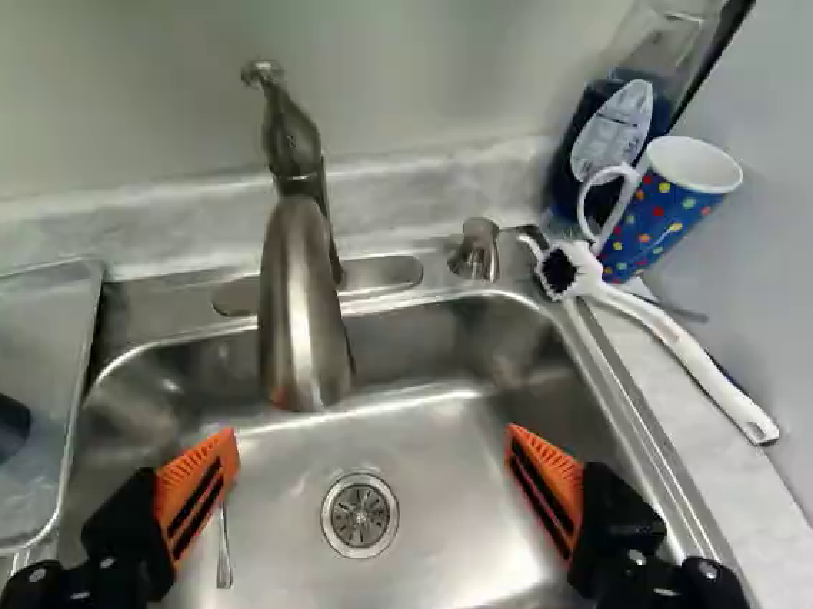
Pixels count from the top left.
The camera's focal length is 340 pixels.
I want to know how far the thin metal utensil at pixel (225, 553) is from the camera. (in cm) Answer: ~47.9 centimetres
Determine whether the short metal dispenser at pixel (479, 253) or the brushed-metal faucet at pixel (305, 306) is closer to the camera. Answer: the brushed-metal faucet
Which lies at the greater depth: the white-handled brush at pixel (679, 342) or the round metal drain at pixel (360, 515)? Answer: the round metal drain
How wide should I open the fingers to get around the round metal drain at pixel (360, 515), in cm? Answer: ~11.2 centimetres
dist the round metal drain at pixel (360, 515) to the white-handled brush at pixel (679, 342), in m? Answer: ~0.456 metres
